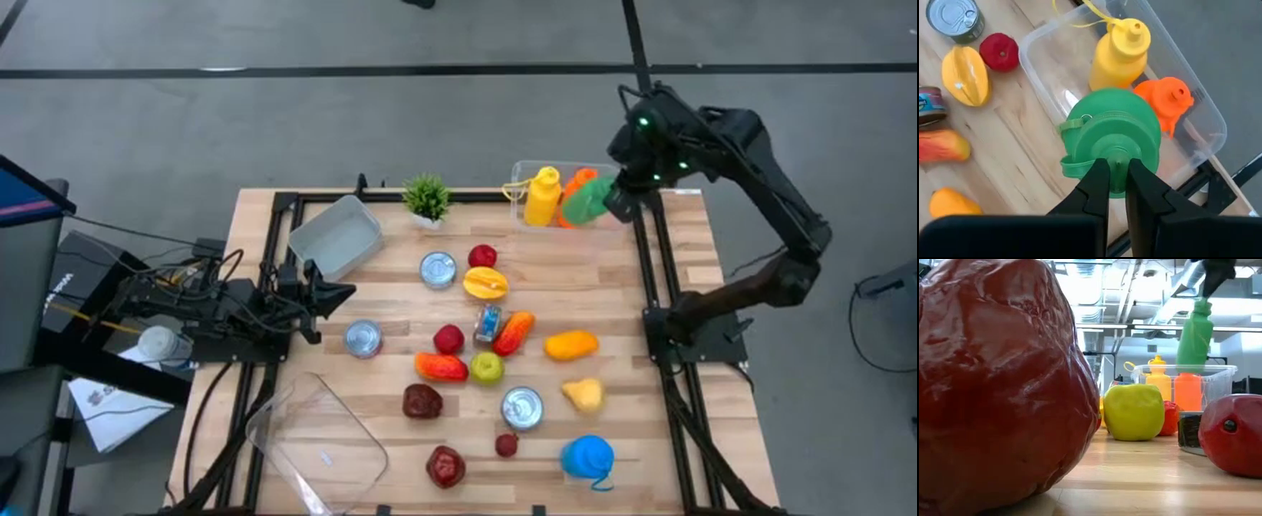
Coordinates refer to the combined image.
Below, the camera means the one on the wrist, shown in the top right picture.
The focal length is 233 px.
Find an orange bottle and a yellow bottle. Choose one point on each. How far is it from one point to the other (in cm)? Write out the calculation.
Orange bottle: at (1172, 96), depth: about 26.9 cm
Yellow bottle: at (1119, 53), depth: about 28.0 cm
Difference across the image: about 8.1 cm
Depth difference = 28.0 - 26.9 = 1.1 cm
Straight-line distance = sqrt(difference across the image^2 + depth difference^2) = sqrt(8.1^2 + 1.1^2) = 8.2 cm
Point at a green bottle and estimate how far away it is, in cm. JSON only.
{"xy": [1111, 139], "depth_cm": 11.8}
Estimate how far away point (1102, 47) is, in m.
0.308
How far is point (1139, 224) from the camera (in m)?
0.074
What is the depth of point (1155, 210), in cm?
6.1
